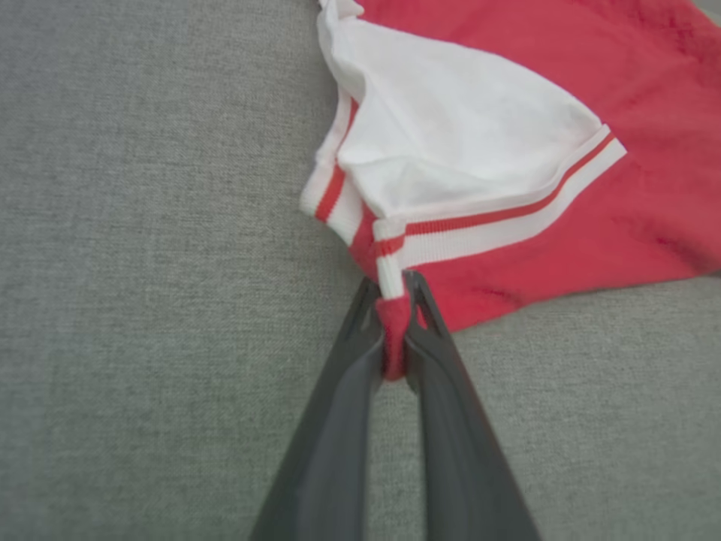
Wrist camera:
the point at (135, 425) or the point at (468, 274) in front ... the point at (135, 425)
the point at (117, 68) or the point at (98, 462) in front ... the point at (98, 462)
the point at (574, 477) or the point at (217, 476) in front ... the point at (217, 476)
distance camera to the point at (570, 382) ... 13 centimetres
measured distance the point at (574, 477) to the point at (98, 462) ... 14 centimetres
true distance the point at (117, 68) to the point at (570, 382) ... 20 centimetres
